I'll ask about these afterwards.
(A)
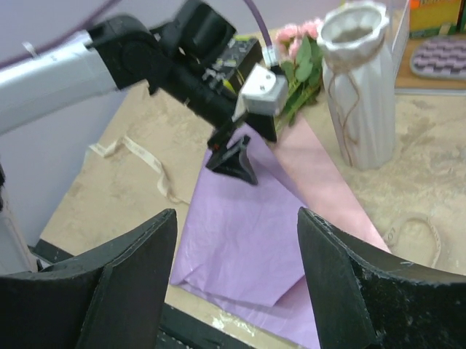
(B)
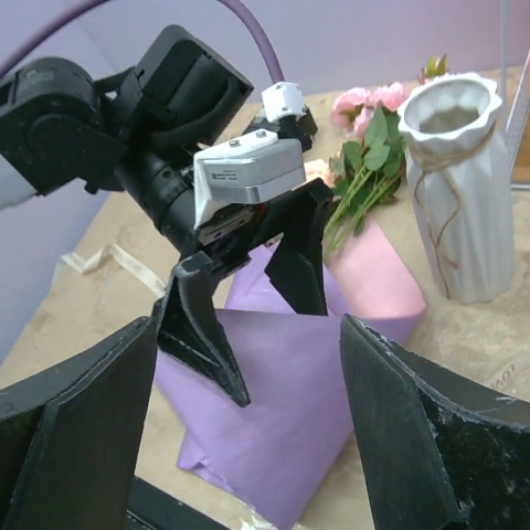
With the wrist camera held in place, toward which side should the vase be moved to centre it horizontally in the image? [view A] left
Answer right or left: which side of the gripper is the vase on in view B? right
